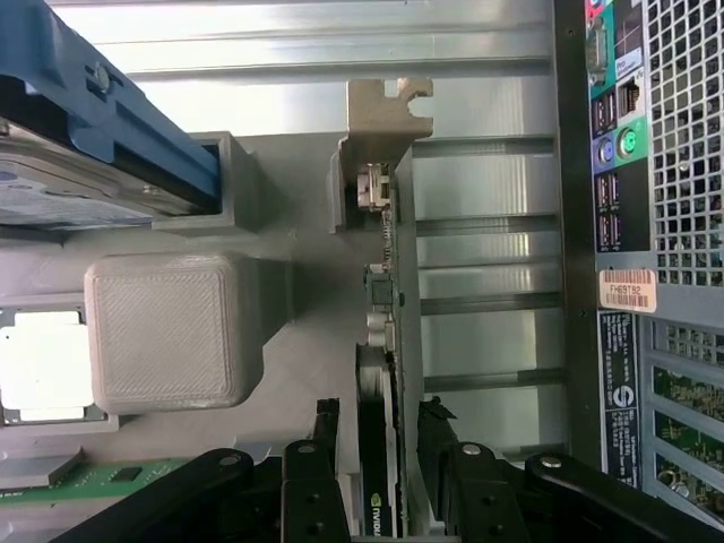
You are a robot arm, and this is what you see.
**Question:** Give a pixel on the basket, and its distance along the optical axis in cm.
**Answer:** No basket in view, so I can't say.

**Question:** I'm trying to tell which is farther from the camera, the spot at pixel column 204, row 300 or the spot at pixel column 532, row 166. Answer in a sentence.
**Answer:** When the spot at pixel column 204, row 300 and the spot at pixel column 532, row 166 are compared by camera distance, the farther is the spot at pixel column 532, row 166.

